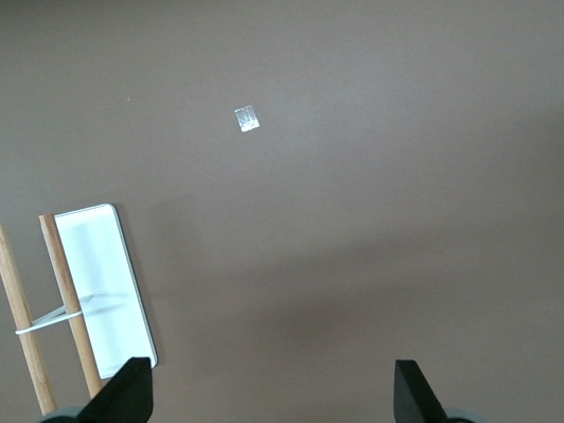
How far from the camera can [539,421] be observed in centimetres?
54.5

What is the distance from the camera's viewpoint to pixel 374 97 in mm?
525

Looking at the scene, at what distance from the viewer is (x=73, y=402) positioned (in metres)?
0.61

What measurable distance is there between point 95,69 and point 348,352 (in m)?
0.51

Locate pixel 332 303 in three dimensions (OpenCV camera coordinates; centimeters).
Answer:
(6.9, 12.5, 55.7)

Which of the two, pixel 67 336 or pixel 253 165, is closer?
pixel 253 165

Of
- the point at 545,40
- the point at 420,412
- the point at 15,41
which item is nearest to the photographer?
the point at 420,412

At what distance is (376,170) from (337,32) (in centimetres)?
18.4

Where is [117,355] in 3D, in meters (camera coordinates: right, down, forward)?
(-0.234, 0.205, 0.594)

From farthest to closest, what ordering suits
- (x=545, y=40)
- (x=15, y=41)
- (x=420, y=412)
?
(x=15, y=41) > (x=545, y=40) > (x=420, y=412)

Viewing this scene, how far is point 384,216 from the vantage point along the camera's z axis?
1.767 ft

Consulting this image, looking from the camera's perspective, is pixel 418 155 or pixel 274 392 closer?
pixel 418 155

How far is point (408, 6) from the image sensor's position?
0.51 meters

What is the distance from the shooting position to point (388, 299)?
54.9cm

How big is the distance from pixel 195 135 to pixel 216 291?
0.21 meters

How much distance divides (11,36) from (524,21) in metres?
0.67

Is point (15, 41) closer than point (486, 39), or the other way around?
point (486, 39)

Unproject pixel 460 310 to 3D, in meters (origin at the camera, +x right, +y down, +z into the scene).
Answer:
(0.241, 0.133, 0.540)

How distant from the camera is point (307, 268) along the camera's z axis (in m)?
0.56

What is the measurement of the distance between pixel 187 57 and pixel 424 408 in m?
0.53

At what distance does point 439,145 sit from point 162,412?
536mm

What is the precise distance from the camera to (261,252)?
0.56 meters

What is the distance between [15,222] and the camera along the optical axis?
0.59 metres
